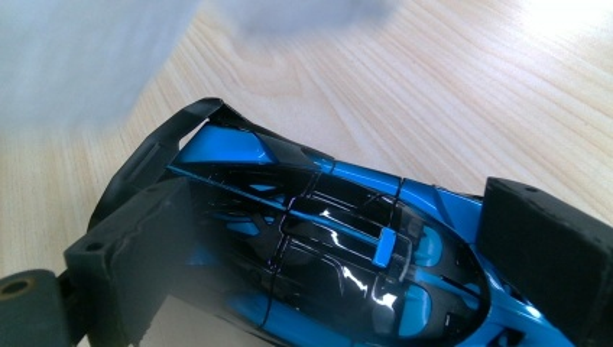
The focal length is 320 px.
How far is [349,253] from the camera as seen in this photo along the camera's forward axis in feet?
0.277

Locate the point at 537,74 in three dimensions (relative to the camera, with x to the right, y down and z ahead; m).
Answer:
(0.124, -0.053, 0.168)

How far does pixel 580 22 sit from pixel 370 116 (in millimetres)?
152

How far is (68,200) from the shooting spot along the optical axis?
0.140 m

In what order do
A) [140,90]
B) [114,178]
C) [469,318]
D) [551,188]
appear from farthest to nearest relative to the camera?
[140,90]
[551,188]
[114,178]
[469,318]

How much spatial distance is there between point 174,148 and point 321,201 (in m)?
0.058

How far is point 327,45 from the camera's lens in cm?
19.1

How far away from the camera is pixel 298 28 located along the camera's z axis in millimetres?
202

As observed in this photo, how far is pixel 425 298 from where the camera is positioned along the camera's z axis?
3.39 inches

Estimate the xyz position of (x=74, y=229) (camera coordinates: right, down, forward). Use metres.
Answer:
(-0.098, 0.024, 0.132)

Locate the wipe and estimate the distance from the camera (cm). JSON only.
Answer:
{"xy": [78, 58], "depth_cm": 19.7}

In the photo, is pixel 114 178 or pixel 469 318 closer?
pixel 469 318

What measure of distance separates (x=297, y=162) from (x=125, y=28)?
7.32 inches

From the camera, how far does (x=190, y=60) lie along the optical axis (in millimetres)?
190

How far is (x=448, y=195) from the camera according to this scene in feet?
0.335

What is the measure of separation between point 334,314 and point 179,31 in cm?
20.3

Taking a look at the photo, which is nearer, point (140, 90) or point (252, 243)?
point (252, 243)

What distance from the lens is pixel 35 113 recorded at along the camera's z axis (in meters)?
0.172
